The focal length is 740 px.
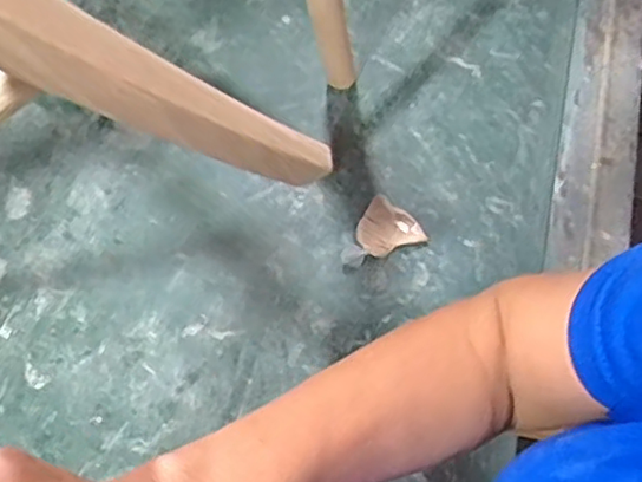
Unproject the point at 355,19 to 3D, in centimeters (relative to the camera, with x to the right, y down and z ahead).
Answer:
(4.4, -27.5, 93.0)

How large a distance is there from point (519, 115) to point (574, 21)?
0.570ft

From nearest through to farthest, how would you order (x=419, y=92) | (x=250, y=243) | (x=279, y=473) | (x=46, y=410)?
(x=279, y=473) < (x=46, y=410) < (x=250, y=243) < (x=419, y=92)

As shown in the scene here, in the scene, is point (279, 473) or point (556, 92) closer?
point (279, 473)

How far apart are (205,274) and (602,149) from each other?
457 millimetres

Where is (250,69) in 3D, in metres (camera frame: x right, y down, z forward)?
(-0.083, -0.203, 0.886)

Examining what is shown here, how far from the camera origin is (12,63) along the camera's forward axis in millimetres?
337

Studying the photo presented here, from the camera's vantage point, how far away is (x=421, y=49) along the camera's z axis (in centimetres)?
89.4

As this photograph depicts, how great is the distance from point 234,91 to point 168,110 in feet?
1.637

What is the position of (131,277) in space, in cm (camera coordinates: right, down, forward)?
(-19.2, 3.7, 75.0)

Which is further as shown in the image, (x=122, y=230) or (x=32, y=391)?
(x=122, y=230)

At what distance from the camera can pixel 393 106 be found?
853mm

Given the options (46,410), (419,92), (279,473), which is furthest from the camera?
(419,92)

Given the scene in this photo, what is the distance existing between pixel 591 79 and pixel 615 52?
0.174 ft

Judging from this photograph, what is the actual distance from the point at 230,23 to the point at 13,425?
1.741ft

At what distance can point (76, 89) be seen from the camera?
1.172 ft

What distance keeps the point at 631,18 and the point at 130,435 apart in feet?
2.516

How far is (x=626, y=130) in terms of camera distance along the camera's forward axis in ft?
2.721

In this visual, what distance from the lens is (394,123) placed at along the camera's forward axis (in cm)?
83.9

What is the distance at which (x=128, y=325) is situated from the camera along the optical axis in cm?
72.1

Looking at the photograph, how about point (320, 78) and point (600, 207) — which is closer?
point (600, 207)

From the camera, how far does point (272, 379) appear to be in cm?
68.6

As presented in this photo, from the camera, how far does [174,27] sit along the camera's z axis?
3.018 feet
